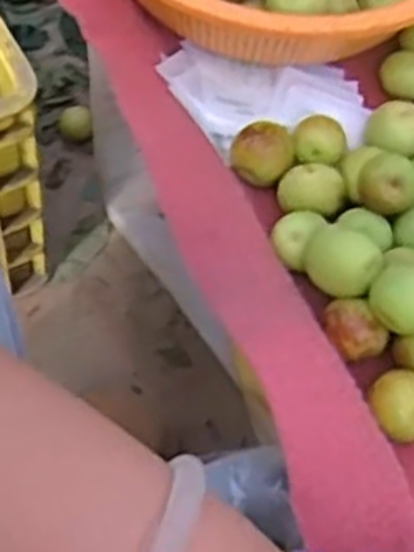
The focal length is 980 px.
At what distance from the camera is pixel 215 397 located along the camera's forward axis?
0.86 m

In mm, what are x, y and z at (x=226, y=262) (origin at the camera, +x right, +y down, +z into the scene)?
(10, -7, 475)

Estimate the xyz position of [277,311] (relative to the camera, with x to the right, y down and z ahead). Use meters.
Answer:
(0.033, 0.016, 0.461)

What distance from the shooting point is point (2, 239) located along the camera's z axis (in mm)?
801

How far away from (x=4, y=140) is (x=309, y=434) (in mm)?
371

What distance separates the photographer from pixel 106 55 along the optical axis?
52.5cm

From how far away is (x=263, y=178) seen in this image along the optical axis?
1.706ft

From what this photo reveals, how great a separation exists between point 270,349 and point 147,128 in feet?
0.46

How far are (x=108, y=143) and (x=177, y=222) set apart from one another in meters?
0.43

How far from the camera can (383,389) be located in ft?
1.48

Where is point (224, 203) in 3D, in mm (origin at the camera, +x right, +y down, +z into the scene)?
(9, -37, 489)

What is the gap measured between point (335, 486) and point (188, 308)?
47.9 cm

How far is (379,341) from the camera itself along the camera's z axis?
1.534 feet

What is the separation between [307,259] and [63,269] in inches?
19.04

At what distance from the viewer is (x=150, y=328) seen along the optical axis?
886 millimetres

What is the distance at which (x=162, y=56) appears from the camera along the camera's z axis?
542mm

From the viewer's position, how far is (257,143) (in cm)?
51.1
